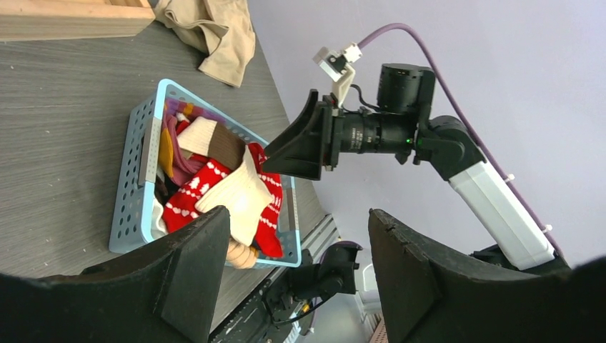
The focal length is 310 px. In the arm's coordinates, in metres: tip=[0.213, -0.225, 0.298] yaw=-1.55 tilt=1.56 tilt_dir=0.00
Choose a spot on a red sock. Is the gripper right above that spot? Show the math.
Red sock: at (266, 237)
Going straight down, the gripper lands at: (24, 303)
Gap right in the image ≈ 0.203 m
Gap up in the image ≈ 0.124 m
Image right, in the arm's axes = (cos(yaw), sin(yaw)) = (cos(-1.55), sin(-1.55)) = (0.021, -1.000)
Image up, in the arm's axes = (-sin(yaw), cos(yaw)) = (1.000, 0.021)
Move = gap right × image right + gap up × image up = 0.203 × (0.021, -1.000) + 0.124 × (1.000, 0.021) = (0.128, -0.200) m
Target = tip + move = (0.213, -0.225) + (0.128, -0.200) = (0.341, -0.425) m
Distance to move = √(0.128² + (-0.200)²) = 0.237 m
Lined up (within 0.02 m)? 0.237 ≥ 0.02, so no
